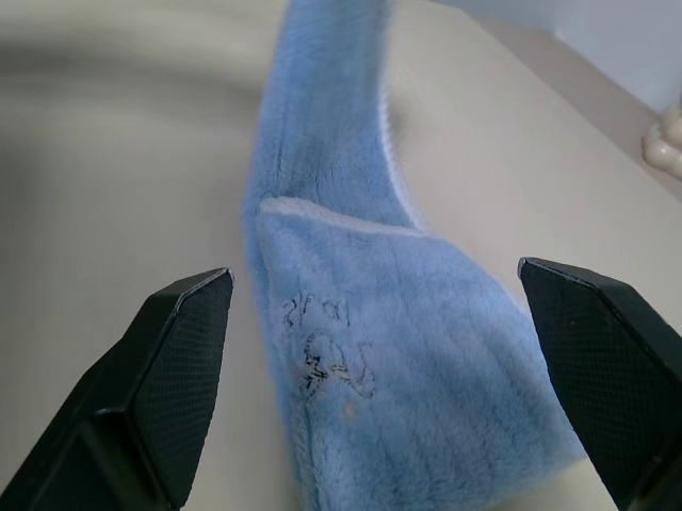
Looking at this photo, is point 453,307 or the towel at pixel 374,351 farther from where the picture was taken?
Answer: Point 453,307.
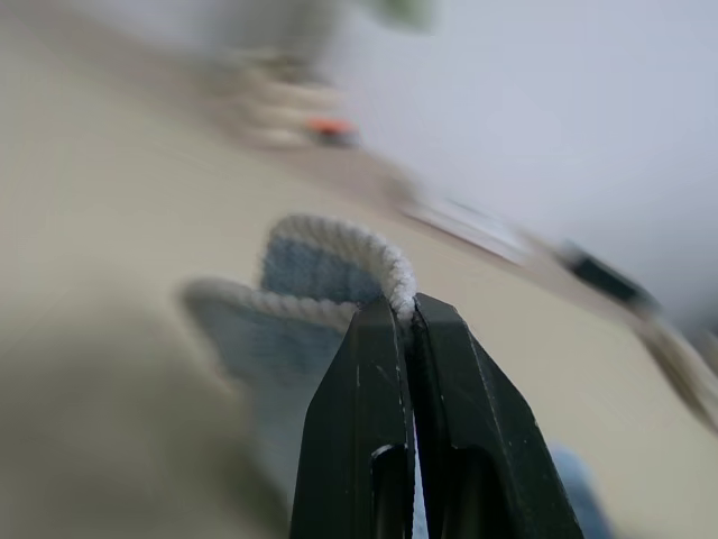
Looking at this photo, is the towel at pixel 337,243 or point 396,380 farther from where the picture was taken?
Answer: The towel at pixel 337,243.
